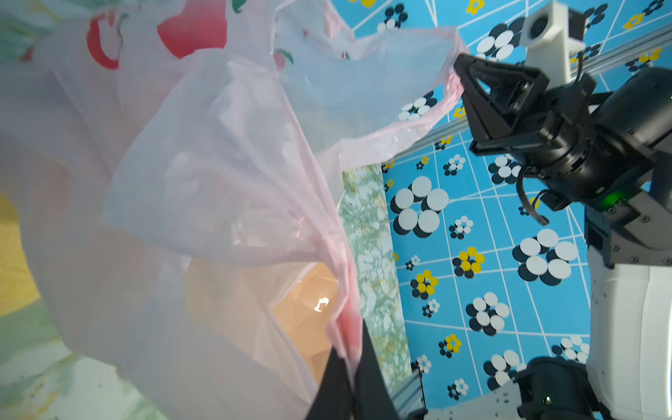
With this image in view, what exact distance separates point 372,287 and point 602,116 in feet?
1.858

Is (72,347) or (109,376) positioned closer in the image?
(72,347)

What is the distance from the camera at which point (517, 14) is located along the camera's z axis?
0.539 metres

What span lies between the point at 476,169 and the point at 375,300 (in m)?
0.524

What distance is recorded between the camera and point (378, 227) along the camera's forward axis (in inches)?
31.22

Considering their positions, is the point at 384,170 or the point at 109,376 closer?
the point at 109,376

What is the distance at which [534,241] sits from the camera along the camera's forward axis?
0.671 m

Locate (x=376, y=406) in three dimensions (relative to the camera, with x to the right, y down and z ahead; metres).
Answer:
(0.006, 0.048, 0.056)

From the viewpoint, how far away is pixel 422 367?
0.752m

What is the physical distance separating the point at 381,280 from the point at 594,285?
0.501m

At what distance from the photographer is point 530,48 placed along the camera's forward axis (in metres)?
0.244

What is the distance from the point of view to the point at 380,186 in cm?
90.6

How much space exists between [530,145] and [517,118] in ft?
0.084

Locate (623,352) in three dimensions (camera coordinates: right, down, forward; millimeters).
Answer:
(291, 160, 250)

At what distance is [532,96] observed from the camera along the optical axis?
0.212 m

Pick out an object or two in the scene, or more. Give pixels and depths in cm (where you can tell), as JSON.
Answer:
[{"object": "green indicator light", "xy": [611, 198], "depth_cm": 23.6}, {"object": "dark grey screwed bracket", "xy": [632, 233]}]

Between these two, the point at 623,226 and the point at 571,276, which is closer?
the point at 623,226

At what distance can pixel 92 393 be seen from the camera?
0.218 metres
